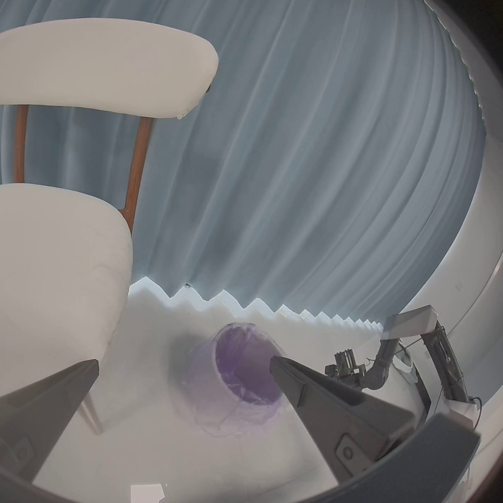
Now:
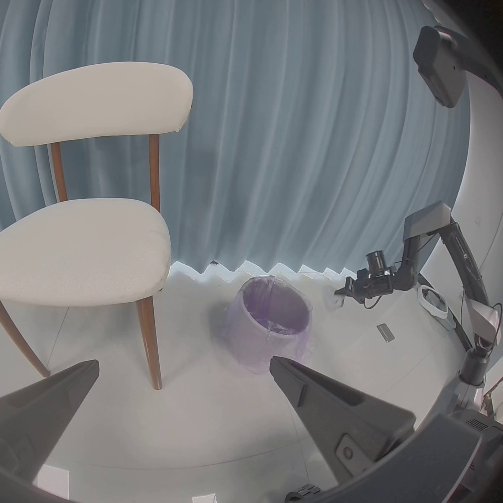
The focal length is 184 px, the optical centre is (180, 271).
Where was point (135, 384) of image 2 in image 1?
[71, 422]
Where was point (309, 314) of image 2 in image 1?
hidden
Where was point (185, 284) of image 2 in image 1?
[150, 306]
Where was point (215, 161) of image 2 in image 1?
[216, 172]
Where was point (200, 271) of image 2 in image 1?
[170, 294]
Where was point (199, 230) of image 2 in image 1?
[178, 249]
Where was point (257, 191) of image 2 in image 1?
[255, 220]
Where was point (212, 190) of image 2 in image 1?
[205, 206]
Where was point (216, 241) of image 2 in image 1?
[195, 264]
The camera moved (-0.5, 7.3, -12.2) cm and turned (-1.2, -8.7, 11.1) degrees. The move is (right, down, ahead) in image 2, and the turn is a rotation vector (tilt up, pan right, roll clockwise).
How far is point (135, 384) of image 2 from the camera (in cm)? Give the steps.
In image 1: (71, 422)
Lens distortion: too large to triangulate
Depth ≈ 50.5 cm
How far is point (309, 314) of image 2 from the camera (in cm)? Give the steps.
In image 1: hidden, so can't triangulate
Depth ≈ 45.7 cm
